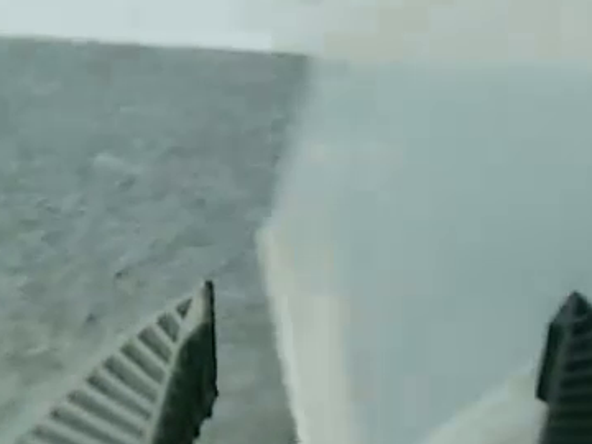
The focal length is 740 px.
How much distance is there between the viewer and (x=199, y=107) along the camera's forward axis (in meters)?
0.39

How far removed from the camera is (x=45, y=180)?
33.2 centimetres

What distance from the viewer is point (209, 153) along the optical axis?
0.36 metres

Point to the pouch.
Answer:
[513,209]

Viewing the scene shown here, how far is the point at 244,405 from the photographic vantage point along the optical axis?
261mm

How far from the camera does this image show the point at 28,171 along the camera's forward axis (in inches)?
13.23

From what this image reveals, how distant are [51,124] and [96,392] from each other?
0.29 metres

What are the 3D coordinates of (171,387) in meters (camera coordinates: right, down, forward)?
(-0.017, 0.022, 0.100)

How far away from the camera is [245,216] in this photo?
13.18 inches

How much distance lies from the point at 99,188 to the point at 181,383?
0.798ft

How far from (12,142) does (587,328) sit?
303 mm

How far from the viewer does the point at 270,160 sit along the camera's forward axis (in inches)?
14.45

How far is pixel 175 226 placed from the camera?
32.3 centimetres

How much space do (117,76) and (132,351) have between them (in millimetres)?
321

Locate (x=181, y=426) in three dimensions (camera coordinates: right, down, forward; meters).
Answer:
(-0.016, 0.028, 0.104)
